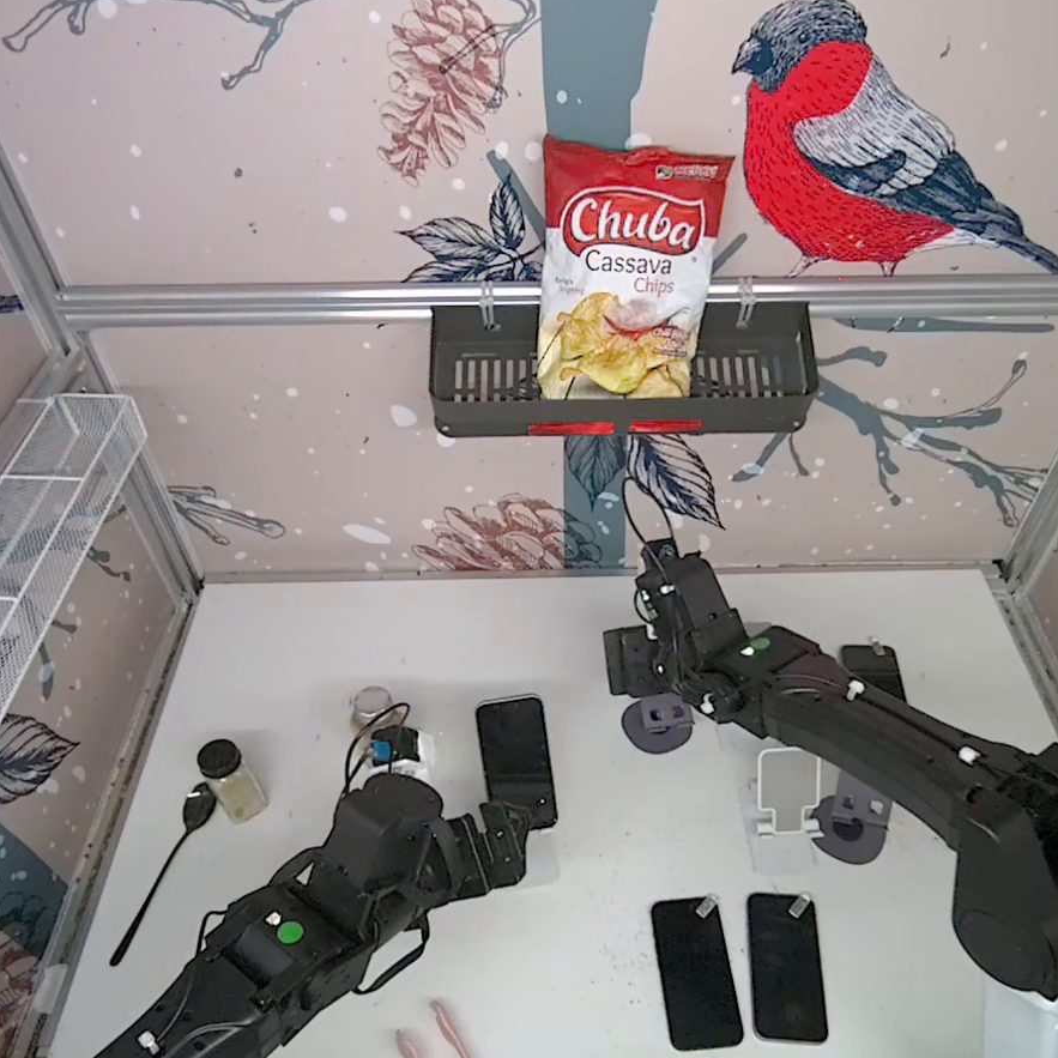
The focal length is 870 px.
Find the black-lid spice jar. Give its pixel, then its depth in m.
(239, 793), 0.943 m
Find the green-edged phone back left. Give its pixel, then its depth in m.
(515, 747), 0.899 m
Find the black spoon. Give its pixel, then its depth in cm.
(199, 803), 99.4 cm
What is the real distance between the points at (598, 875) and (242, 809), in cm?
40.2
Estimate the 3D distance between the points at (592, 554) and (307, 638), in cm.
41.7
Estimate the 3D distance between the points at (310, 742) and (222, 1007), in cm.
57.7
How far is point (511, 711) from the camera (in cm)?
88.9
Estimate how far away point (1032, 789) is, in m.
0.549
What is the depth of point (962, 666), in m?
1.125
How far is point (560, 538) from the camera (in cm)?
124.4
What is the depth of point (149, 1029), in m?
0.481
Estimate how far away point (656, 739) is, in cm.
105.1
